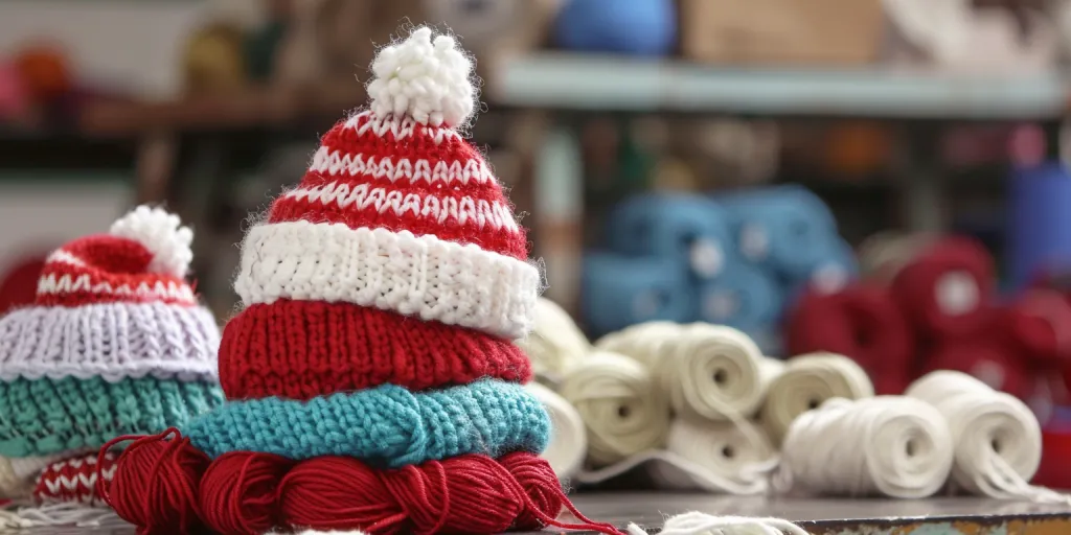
the rolled white yarn near (866, 449) depth (m):
1.45
Euclidean the spot at pixel (310, 356)–the rolled white yarn near (866, 449) (m):
0.43
camera distance difference the spot at pixel (762, 434) vs the spot at pixel (267, 303) (m):
0.36
the white pom pom near (423, 80) distance from viewpoint (m):
1.27
3D dist the white pom pom near (423, 80) to the spot at pixel (762, 434) (m):
0.50
distance camera to the spot at pixel (291, 390) (m):
1.24
